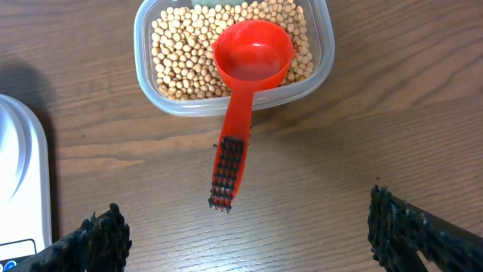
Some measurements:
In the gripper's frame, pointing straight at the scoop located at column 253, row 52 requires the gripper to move up.
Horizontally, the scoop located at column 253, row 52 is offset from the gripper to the right.
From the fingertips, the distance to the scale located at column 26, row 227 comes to 0.255 meters.
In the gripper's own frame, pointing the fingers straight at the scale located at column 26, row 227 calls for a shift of 0.207 meters to the left and 0.108 meters down.
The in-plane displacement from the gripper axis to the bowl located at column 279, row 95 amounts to 0.030 meters to the right and 0.021 meters up.
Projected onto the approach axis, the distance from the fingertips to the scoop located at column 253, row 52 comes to 0.156 meters.
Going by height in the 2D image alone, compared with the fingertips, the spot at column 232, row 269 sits lower.
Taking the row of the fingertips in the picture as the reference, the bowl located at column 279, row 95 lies above it.
